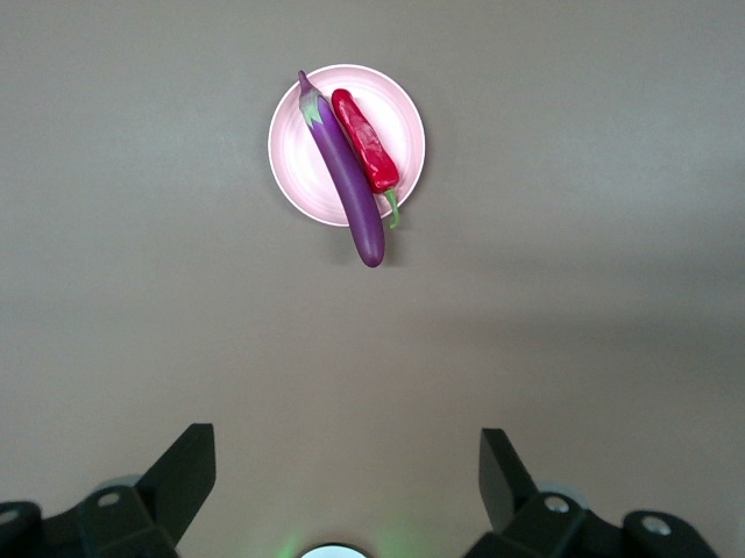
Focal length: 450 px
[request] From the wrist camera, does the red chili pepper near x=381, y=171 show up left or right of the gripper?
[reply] That's right.
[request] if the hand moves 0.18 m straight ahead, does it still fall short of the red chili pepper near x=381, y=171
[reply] Yep.
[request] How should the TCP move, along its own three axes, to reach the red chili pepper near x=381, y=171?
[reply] Move the gripper 0.016 m right, 0.165 m up and 0.401 m forward.
